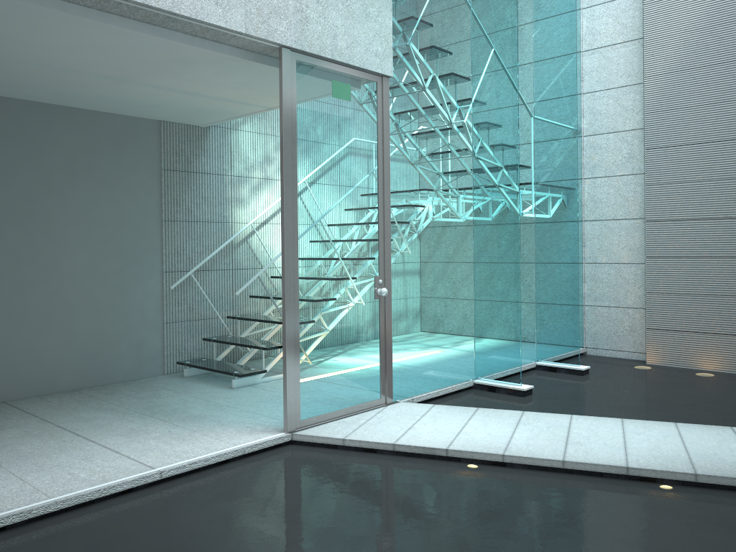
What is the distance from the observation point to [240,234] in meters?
5.55

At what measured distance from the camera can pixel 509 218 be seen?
449cm

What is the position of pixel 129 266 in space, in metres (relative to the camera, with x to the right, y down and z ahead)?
(-1.81, 0.09, 4.81)

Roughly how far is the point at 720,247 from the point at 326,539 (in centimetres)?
426

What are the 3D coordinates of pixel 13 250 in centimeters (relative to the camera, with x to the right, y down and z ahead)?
(-235, -2, 422)

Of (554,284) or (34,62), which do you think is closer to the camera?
(34,62)

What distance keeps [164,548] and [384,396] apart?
6.33 feet

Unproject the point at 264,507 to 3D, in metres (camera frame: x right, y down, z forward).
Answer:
(-0.41, 1.02, 2.56)

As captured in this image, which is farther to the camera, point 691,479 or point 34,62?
point 34,62

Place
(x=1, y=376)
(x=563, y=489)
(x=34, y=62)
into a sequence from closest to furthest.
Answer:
(x=563, y=489), (x=34, y=62), (x=1, y=376)

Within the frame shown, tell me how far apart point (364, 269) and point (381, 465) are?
1.21 meters

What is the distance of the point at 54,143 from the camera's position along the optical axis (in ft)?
14.5

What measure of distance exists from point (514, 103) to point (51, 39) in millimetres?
2900

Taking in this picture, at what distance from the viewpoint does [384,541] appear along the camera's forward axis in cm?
225

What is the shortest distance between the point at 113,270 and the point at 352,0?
103 inches

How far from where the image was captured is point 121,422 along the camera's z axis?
362 centimetres

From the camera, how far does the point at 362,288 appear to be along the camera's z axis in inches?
150

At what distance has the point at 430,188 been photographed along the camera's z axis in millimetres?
4309

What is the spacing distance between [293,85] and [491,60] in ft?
5.87

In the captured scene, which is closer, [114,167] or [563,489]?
[563,489]

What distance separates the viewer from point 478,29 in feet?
15.2

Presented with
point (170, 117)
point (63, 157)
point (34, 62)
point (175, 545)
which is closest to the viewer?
point (175, 545)

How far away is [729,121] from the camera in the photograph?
16.7 feet
